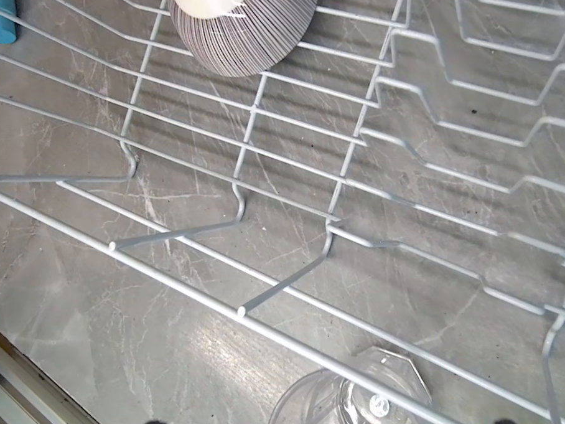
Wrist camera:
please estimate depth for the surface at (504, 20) Close to 259 millimetres.
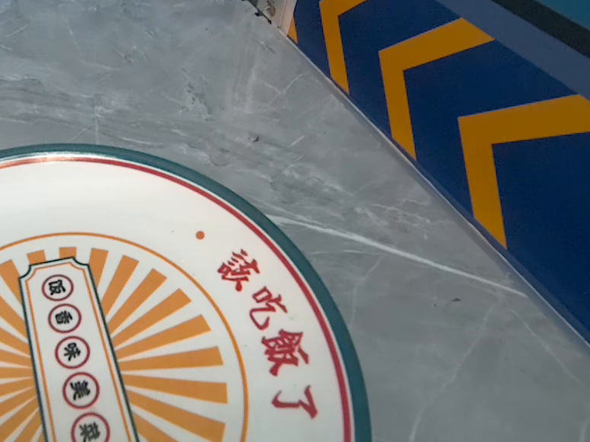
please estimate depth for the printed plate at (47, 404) Close to 141 millimetres.
